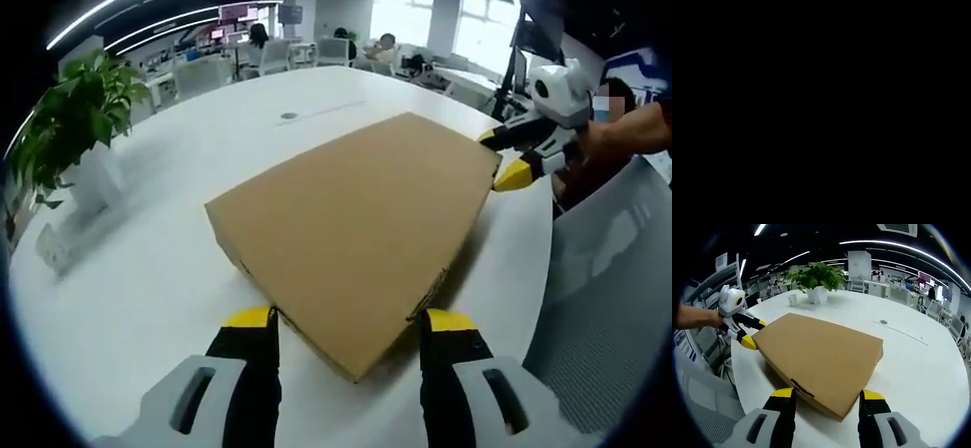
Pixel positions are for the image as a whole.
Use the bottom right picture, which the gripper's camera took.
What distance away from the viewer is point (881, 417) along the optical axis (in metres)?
0.05

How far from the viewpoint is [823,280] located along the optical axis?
0.51m

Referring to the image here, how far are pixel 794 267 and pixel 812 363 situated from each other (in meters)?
7.11

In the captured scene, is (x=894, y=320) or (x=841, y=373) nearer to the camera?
(x=841, y=373)

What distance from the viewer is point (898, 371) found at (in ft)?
0.67

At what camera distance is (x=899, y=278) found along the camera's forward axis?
3669 mm

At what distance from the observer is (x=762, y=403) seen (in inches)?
6.53

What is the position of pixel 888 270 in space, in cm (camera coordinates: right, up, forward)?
(376.5, 444.8, 382.5)

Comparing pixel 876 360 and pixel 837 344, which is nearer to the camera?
pixel 876 360

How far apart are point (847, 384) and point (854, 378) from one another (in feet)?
0.04

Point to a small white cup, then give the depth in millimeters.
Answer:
[793, 298], 653 millimeters

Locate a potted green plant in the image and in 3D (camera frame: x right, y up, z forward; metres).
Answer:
(818,277), at (-0.051, 0.402, 0.505)

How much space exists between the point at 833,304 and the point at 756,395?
0.63 meters

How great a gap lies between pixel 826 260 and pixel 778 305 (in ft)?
20.16

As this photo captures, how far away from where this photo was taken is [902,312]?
51.0cm

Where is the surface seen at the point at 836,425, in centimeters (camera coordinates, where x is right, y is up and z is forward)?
(1.8, -15.1, 13.6)

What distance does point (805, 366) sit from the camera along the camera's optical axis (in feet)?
0.42

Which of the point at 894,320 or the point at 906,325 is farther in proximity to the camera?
the point at 894,320

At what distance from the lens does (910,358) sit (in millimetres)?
229
